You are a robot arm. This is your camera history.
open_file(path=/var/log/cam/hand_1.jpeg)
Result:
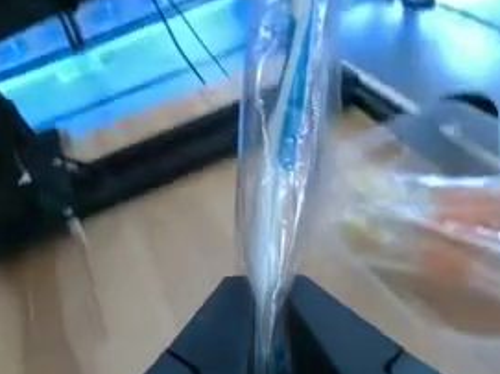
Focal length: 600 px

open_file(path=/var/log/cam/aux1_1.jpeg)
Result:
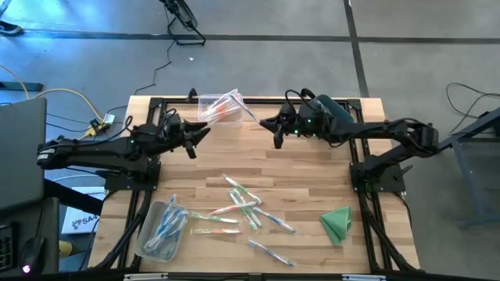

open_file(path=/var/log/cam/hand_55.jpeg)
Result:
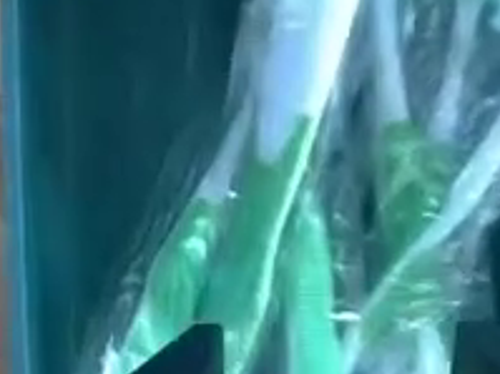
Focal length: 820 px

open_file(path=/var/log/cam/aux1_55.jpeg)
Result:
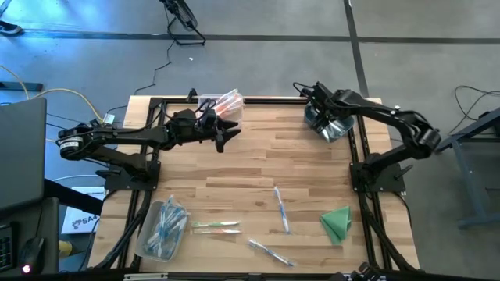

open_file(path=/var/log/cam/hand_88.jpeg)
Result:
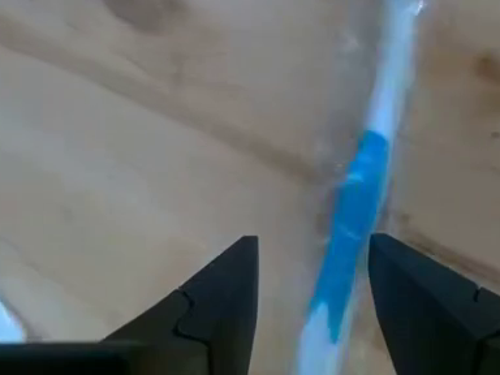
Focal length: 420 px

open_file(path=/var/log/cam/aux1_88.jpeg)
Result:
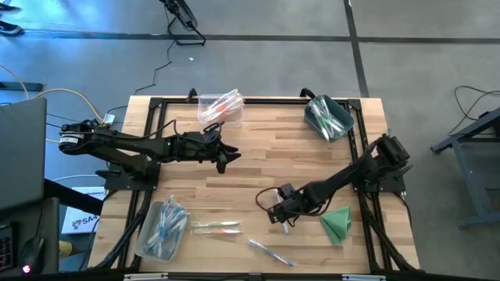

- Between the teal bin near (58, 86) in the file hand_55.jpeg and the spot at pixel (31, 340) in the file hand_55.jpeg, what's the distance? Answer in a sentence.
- The teal bin near (58, 86) in the file hand_55.jpeg and the spot at pixel (31, 340) in the file hand_55.jpeg sit about 7 cm from each other.
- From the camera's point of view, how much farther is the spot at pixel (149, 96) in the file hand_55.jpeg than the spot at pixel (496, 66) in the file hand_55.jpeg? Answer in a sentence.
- The offset in depth of the spot at pixel (149, 96) in the file hand_55.jpeg relative to the spot at pixel (496, 66) in the file hand_55.jpeg is 3 cm.
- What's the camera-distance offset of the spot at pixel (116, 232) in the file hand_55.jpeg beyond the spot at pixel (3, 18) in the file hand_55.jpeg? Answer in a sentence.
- Taking the spot at pixel (3, 18) in the file hand_55.jpeg as the reference, the spot at pixel (116, 232) in the file hand_55.jpeg is farther away by 6 cm.
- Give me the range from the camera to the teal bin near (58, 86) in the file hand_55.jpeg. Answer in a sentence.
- The distance between the lens and the teal bin near (58, 86) in the file hand_55.jpeg is 19 cm.
